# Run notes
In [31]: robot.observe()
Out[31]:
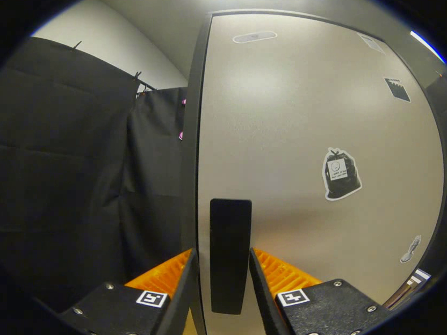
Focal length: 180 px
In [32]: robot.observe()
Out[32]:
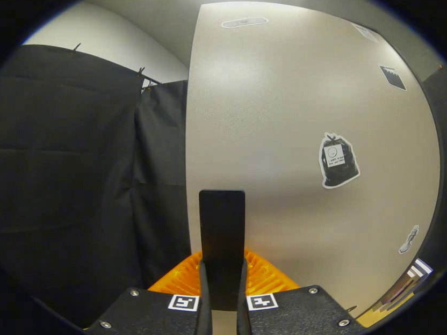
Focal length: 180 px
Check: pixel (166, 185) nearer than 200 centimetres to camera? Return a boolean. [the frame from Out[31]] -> true
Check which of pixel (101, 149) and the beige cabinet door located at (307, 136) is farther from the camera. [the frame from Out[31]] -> pixel (101, 149)
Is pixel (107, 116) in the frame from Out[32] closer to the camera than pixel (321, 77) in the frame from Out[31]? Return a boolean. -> false
